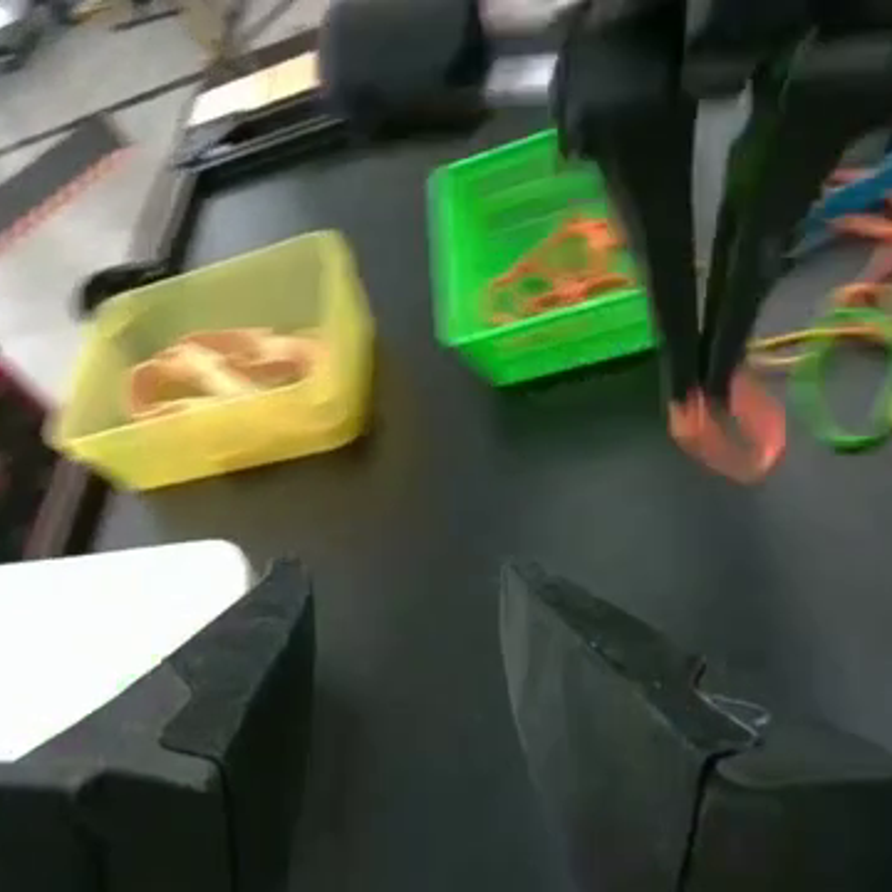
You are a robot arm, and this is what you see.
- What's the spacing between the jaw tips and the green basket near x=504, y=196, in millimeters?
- About 435 millimeters
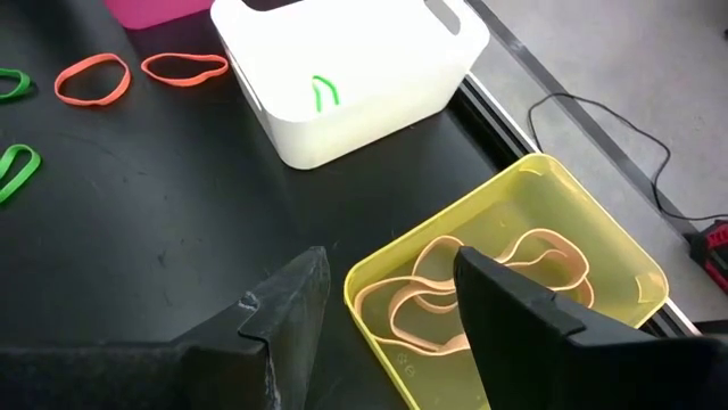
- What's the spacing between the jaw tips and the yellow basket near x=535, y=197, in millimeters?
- About 223 millimeters
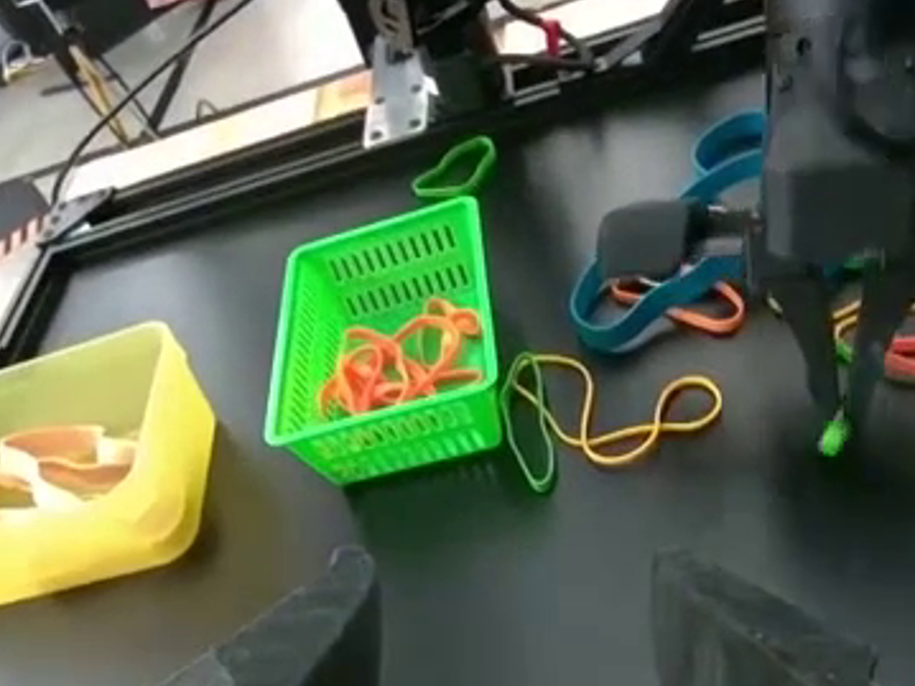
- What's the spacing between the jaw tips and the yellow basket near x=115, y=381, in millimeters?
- About 428 millimeters
